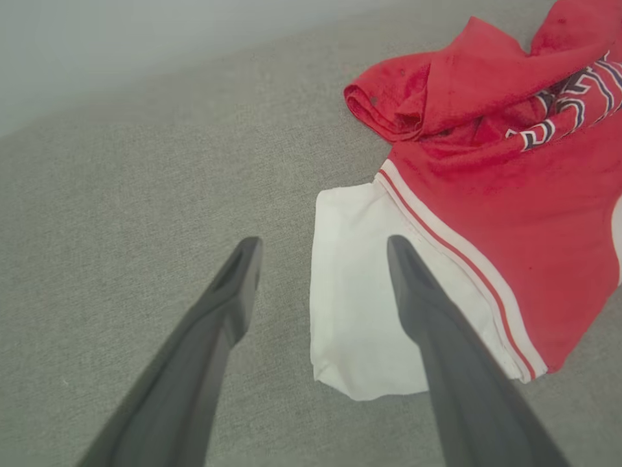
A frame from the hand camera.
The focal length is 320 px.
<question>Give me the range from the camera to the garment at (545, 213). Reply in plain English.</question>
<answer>In this image, the depth of the garment at (545, 213) is roughly 203 mm.</answer>
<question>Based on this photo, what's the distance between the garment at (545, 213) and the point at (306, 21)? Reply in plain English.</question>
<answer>The 3D distance between the garment at (545, 213) and the point at (306, 21) comes to 465 mm.</answer>
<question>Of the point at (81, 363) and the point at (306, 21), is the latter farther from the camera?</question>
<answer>Yes.</answer>
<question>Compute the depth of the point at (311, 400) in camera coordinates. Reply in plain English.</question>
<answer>Looking through the camera, the point at (311, 400) is about 198 mm away.</answer>
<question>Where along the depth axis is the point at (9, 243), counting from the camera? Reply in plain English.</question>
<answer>The depth of the point at (9, 243) is 278 mm.</answer>
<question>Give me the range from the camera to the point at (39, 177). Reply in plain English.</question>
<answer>From where the picture was taken, the point at (39, 177) is about 305 mm away.</answer>
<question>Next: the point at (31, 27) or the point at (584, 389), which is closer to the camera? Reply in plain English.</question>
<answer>Depth-wise, of the point at (31, 27) and the point at (584, 389), the nearer is the point at (584, 389).</answer>
